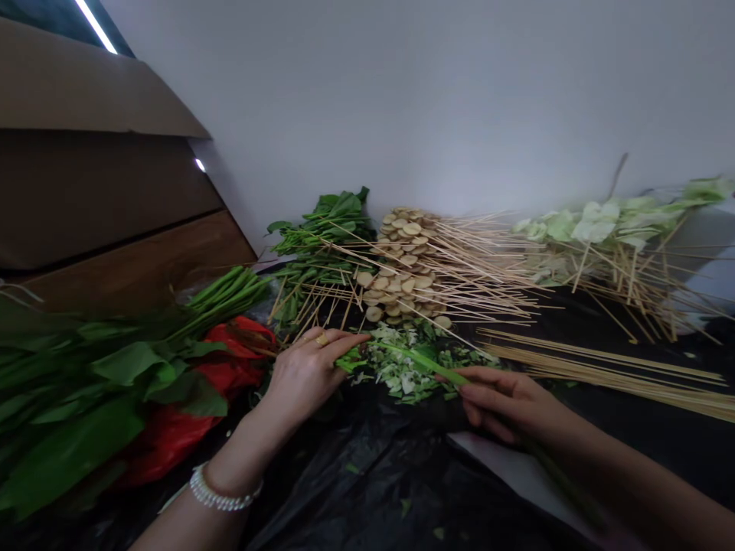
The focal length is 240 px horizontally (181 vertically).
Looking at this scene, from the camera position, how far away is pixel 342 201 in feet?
1.71

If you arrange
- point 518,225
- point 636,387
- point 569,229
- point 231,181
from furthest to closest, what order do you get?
point 231,181 → point 518,225 → point 569,229 → point 636,387

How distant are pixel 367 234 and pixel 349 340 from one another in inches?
15.22

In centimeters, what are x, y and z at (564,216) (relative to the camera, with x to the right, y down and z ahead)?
(36.4, -14.5, 40.6)

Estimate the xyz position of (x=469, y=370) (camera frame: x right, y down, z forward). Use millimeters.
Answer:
(108, 133, 240)

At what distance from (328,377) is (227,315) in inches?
11.52

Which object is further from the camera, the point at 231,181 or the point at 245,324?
the point at 231,181

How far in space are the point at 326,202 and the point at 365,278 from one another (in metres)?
0.25

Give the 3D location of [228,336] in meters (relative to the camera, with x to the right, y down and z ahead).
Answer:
(-0.208, 0.122, 0.384)

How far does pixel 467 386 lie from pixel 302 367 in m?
0.16

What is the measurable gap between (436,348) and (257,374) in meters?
0.26

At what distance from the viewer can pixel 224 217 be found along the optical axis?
0.64m

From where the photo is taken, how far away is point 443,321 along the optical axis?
40.9 cm

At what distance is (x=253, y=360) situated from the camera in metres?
0.36

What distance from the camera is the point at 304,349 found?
24.7 centimetres

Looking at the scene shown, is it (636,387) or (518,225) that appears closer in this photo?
(636,387)

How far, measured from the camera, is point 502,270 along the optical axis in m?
0.37

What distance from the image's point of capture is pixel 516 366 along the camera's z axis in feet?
1.03

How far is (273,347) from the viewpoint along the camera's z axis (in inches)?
14.65

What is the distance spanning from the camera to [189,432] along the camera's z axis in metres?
0.27

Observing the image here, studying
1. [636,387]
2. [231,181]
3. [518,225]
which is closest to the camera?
[636,387]

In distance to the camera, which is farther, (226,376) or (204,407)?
(226,376)

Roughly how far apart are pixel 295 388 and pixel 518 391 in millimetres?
212
